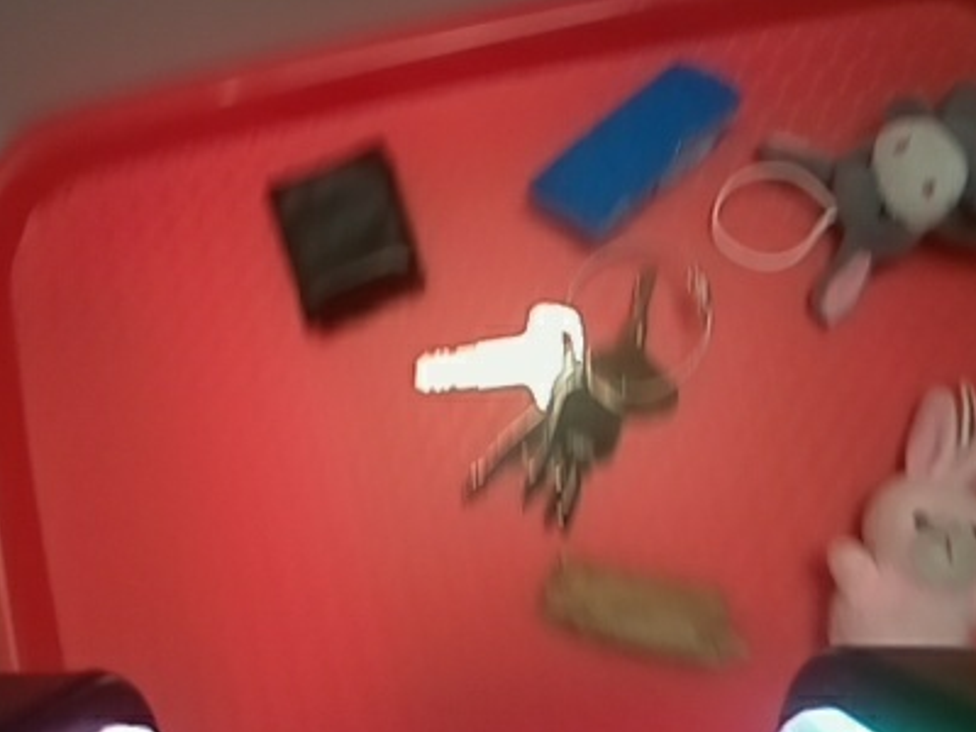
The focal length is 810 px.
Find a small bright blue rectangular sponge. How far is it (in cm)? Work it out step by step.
Position in the image: (662, 130)
Edges: (556, 217), (722, 81)
Apparent span = √((722 − 556)² + (217 − 81)²) = 215 px
Real span ≈ 7.1 cm
Depth = focal length × real span / apparent span = 810 × 7.1 / 215 = 26.7 cm
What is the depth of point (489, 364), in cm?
27.0
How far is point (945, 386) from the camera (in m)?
0.259
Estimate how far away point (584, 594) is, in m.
0.252
